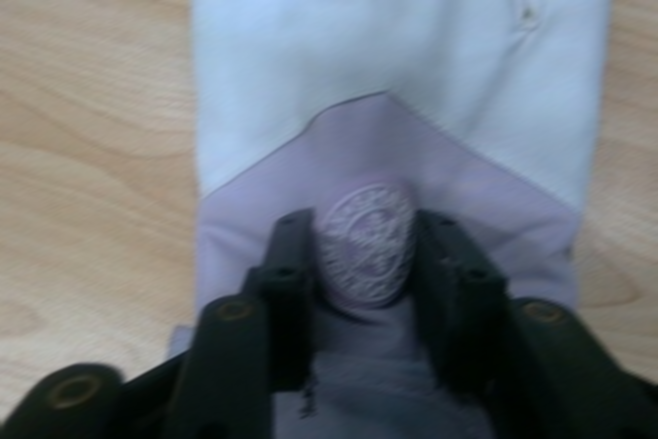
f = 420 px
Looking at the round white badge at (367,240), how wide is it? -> 2.2 cm
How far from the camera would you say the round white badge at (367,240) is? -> 9.2 cm
